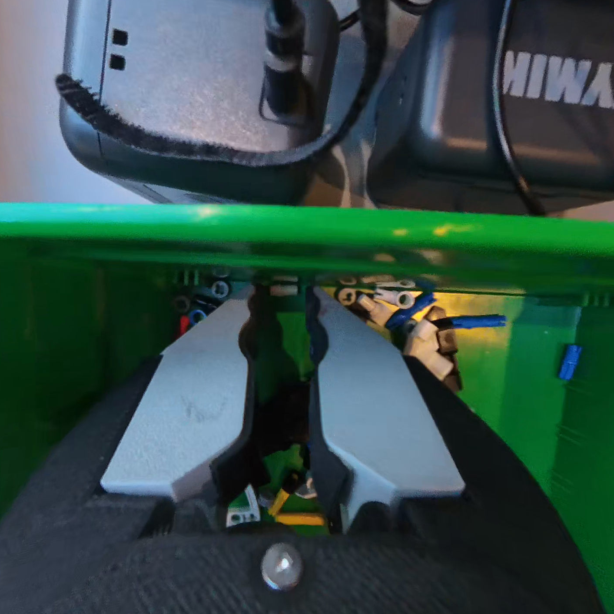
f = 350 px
Say which is nearer to the lens: the spot at column 307, row 339 or the spot at column 327, row 401.
a. the spot at column 327, row 401
b. the spot at column 307, row 339
a.
Range to the green bin at pixel column 4, row 333?
a. 0.034 m
b. 0.070 m
b.
Depth estimate for the spot at column 72, row 391, please.
a. 0.042 m
b. 0.089 m
b.
The spot at column 140, row 320 — depth?
a. 0.032 m
b. 0.123 m
c. 0.062 m
d. 0.016 m
b.
distance from camera to the spot at column 404, row 398?
a. 0.082 m
b. 0.053 m
a.
Need to know the nearer one: the spot at column 327, row 420 or the spot at column 111, row 604.
a. the spot at column 111, row 604
b. the spot at column 327, row 420
a.
